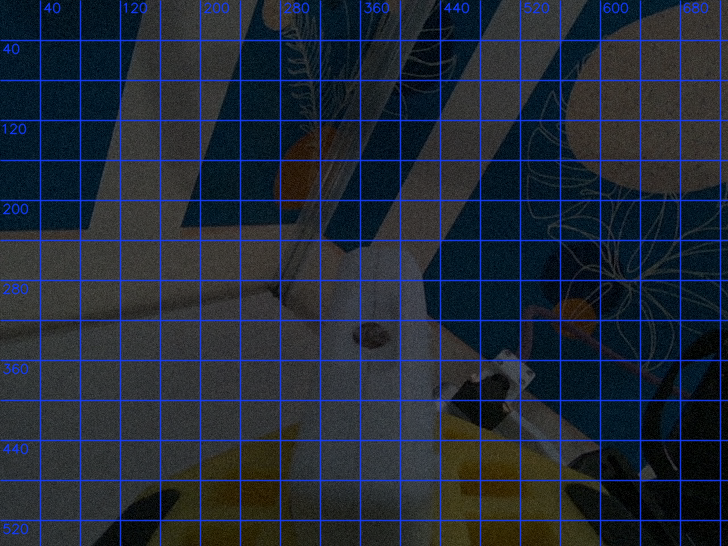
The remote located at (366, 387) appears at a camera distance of 2.2 in.
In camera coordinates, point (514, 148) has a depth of 26.0 in.
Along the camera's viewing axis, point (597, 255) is 24.3 in out.
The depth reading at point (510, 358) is 8.8 in.
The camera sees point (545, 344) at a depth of 26.2 in.
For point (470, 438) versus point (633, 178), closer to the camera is point (470, 438).
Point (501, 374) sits 8.6 in from the camera.
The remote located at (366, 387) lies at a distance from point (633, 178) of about 25.8 in.
